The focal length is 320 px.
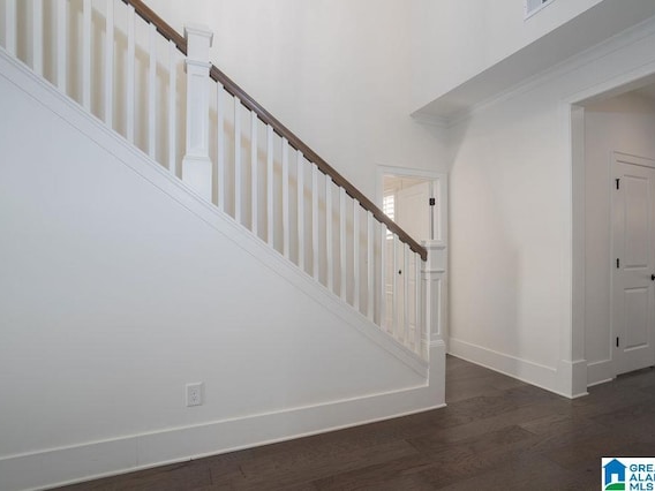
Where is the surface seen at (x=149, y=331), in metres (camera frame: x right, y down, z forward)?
(-1.01, 0.49, 1.79)

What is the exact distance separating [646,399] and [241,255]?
3411 millimetres

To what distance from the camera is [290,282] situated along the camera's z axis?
2.06m

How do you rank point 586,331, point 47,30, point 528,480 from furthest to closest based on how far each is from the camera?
point 586,331, point 47,30, point 528,480

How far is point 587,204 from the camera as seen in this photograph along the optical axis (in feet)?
9.68

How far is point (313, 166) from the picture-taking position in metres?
2.14

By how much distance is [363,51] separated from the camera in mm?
3486

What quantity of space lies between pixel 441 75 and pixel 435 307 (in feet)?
7.76

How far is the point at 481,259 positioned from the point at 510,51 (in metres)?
1.97

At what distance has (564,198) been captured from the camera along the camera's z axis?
278 centimetres

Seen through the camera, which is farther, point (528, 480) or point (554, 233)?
point (554, 233)

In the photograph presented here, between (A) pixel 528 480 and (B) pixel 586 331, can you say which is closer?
(A) pixel 528 480

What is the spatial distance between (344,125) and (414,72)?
110 cm

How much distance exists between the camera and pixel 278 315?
2043 mm

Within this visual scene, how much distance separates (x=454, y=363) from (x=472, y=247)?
51.7 inches

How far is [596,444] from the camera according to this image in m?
2.04

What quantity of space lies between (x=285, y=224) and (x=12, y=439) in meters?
1.80

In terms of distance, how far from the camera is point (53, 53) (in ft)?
7.64

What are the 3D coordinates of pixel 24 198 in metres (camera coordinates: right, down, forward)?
(-1.54, -0.24, 1.58)

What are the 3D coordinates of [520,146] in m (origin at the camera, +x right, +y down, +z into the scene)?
(1.86, -0.95, 3.14)

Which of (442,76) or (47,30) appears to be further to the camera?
(442,76)

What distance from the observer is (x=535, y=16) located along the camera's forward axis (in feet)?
7.94

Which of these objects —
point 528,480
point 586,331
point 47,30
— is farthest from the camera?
point 586,331
